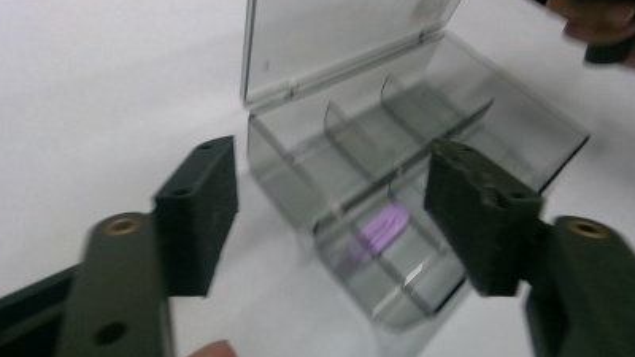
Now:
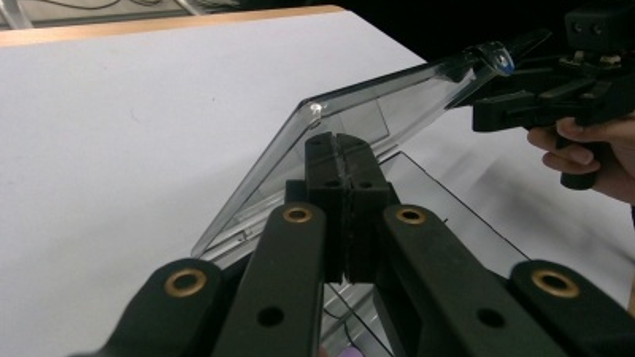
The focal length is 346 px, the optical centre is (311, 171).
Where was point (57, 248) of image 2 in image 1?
[115, 117]
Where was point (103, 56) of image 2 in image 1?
out of view
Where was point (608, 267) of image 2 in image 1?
out of view
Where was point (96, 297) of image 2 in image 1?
[153, 157]
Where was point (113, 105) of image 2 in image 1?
[150, 1]
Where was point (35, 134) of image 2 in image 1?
[82, 24]
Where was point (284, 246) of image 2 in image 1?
on the gripper
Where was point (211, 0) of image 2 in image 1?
out of view
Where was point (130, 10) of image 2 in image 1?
out of view
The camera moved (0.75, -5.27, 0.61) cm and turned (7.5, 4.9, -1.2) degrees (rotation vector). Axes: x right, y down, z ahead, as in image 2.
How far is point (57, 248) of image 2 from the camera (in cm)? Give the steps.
Match in image 1: (115, 117)
Lens distortion: small
With the camera's turn undone = (115, 117) rotated by (-7.5, -4.9, 1.2) degrees = (77, 157)
Shift in y = 157 - 248 = -91 px
Pixels from centre = 157 - 171 = -14 px
Depth = (focal length * move down - pixels from centre * move ahead) / shift = (346 * (-5.27) - (-14) * 0.61) / (-91) = (-1823.42 - (-8.54)) / (-91) = -1814.88 / (-91) = 19.9 cm
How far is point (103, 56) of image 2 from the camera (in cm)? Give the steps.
Match in image 1: out of view, so can't triangulate
Depth by eye ≈ 32.6 cm
